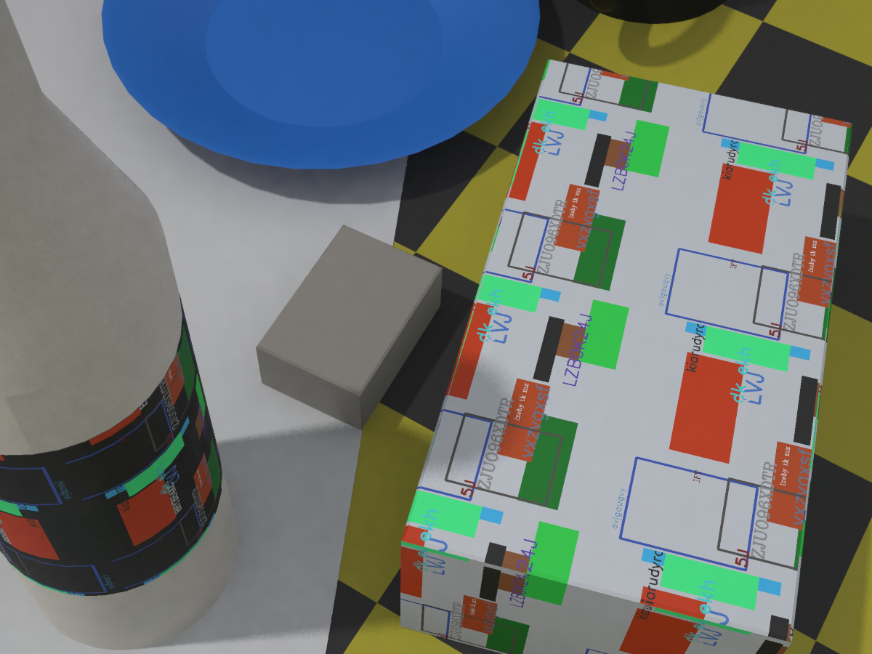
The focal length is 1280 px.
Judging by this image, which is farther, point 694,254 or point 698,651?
point 694,254

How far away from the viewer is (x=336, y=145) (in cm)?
43.4

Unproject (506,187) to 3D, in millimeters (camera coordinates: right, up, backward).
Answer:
(25, 48, -443)

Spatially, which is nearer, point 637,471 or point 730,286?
point 637,471

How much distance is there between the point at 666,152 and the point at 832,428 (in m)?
0.10

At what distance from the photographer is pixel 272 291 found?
0.42 metres

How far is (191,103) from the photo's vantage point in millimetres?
442

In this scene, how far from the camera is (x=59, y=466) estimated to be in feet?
0.85

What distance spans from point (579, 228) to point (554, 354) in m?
0.04

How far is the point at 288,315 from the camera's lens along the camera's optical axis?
0.39m

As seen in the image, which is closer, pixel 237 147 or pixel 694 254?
pixel 694 254

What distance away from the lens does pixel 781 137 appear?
0.38 meters

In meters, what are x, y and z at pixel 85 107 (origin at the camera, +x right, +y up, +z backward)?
(-0.125, 0.078, -0.457)

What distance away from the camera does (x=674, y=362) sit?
1.100 ft

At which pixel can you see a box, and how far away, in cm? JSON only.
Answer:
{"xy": [636, 381], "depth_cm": 33.2}

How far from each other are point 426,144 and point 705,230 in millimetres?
107

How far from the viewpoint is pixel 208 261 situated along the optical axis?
0.42 meters

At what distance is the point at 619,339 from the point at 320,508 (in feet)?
0.34
